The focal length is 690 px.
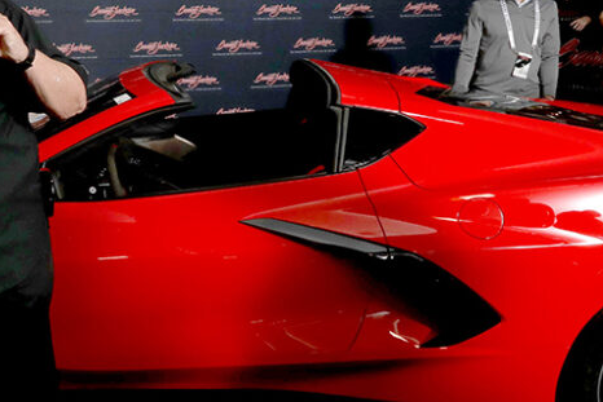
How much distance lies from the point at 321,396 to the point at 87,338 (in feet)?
3.08

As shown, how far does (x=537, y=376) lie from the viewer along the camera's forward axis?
2.10m

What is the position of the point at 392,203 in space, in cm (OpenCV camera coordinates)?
(25, 1, 204)

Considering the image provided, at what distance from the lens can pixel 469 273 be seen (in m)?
2.03

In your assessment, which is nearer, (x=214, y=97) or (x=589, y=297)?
(x=589, y=297)

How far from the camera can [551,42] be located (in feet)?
13.4

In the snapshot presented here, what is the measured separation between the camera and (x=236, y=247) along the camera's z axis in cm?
199

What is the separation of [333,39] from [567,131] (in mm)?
4024

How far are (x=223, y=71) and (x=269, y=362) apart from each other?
3.93 metres

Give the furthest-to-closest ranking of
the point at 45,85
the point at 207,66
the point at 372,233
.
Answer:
the point at 207,66 > the point at 372,233 > the point at 45,85

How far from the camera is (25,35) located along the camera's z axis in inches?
56.0

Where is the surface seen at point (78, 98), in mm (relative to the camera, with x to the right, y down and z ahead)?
(-484, -223, 1444)

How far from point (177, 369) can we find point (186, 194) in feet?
1.82

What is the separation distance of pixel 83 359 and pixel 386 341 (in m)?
0.92

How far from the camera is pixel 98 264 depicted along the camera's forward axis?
1954mm

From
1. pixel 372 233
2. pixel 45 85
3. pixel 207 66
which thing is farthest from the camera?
pixel 207 66

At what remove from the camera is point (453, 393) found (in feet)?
7.02

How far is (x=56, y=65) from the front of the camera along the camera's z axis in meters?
1.37

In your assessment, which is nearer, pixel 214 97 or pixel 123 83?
pixel 123 83

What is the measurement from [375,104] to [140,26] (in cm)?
365

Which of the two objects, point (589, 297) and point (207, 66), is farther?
point (207, 66)

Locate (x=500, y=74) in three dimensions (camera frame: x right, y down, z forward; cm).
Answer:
(103, -68, 399)

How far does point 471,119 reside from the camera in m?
2.19
